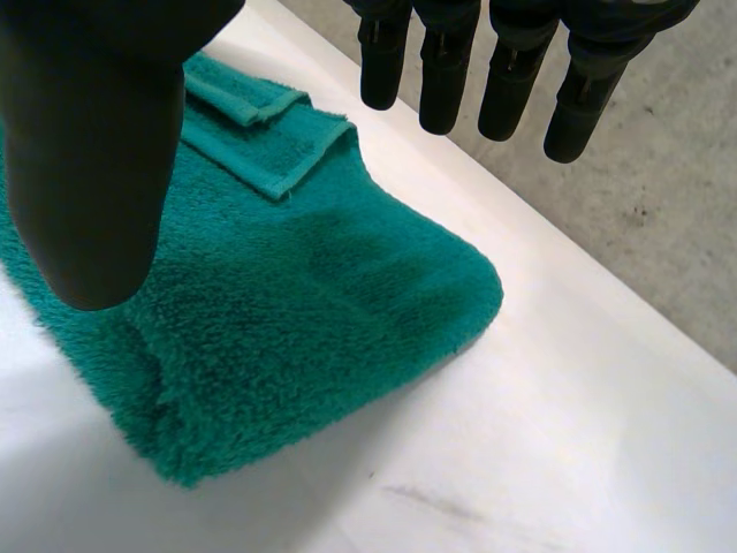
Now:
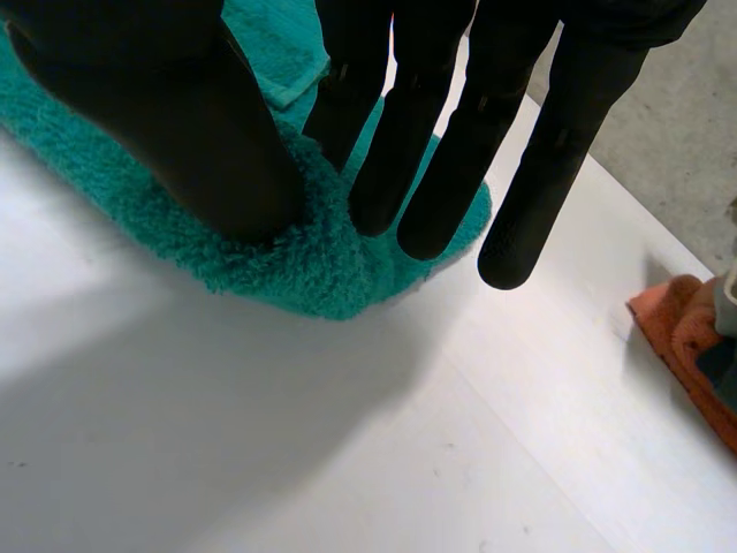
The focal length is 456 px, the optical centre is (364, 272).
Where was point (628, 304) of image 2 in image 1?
out of view
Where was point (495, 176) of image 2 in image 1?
[586, 393]
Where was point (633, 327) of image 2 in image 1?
out of view
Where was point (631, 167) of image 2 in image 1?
[698, 318]
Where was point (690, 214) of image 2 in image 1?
out of view
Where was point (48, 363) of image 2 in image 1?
out of view
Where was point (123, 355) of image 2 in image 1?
out of view
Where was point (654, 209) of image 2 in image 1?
[734, 367]
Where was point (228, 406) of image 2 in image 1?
out of view
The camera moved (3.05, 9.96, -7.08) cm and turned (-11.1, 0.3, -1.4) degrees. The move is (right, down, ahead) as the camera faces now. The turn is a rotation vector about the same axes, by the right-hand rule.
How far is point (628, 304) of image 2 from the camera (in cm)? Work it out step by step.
In image 1: out of view, so can't triangulate
Estimated depth ≈ 31.3 cm
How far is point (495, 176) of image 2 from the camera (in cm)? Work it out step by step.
In image 1: (586, 393)
Lens distortion: small
Without the rotation = (586, 393) rotated by (11.1, -0.3, 1.4) degrees = (574, 307)
Disparity in y = 307 − 176 = 131 px
Pixels from centre = 307 − 272 = 35 px
Depth = (focal length × move down − pixels from centre × move ahead) / disparity = (456 × 9.96 − 35 × (-7.08)) / 131 = (4541.76 − (-247.8)) / 131 = 4789.56 / 131 = 36.6 cm
